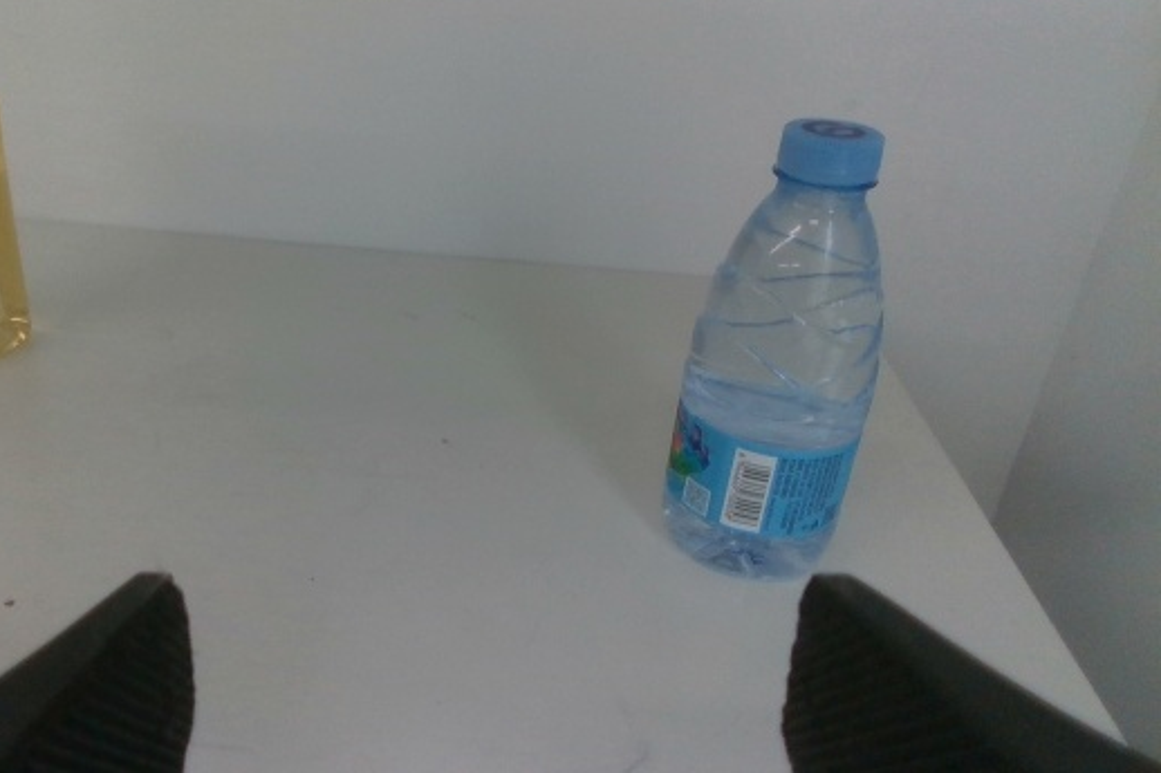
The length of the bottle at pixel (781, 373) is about 16.9cm.
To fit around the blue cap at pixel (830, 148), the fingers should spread 3.0cm.
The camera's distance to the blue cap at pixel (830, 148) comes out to 31.8cm.
